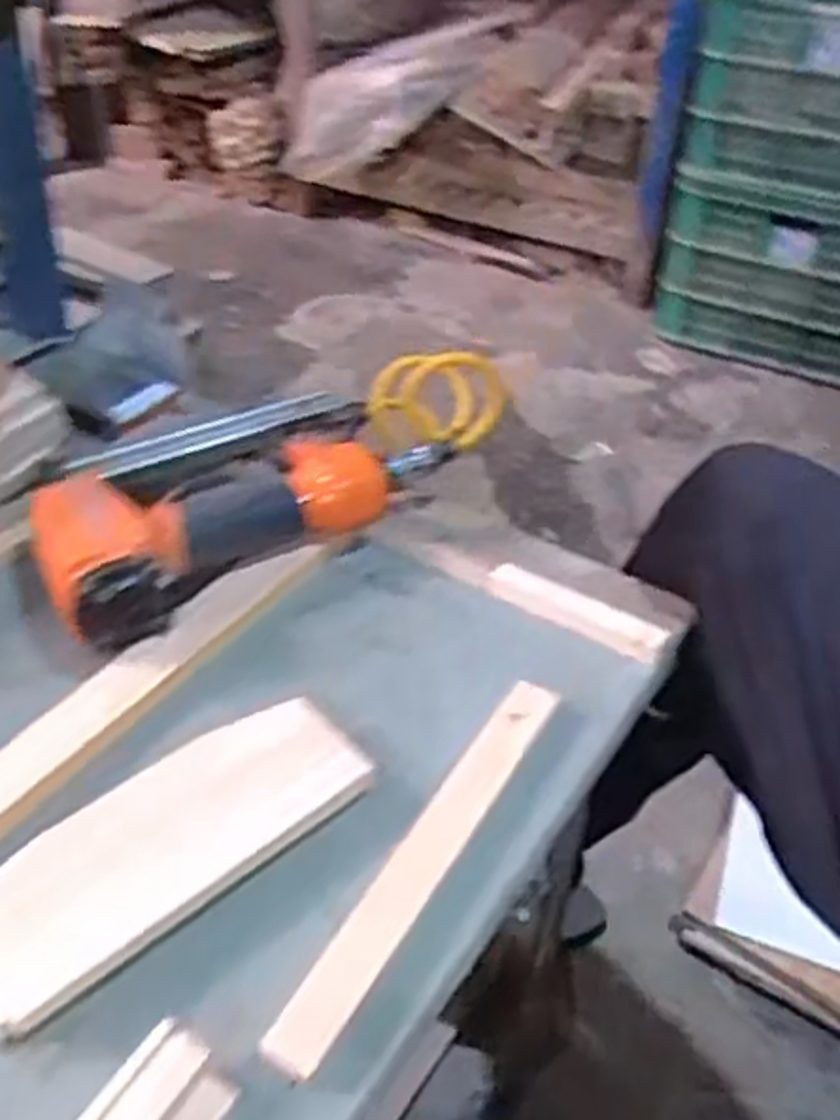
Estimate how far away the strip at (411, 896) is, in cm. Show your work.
Endpoints: (544, 688), (279, 1069)
Physical span: about 21.2 cm
Span in the image = sqrt((544 - 279)^2 + (1069 - 688)^2) = 464 px
Focal length: about 1070 px
Distance from the camera = focal length * physical span / span in the image = 1070 * 21.2 / 464 = 48.9 cm
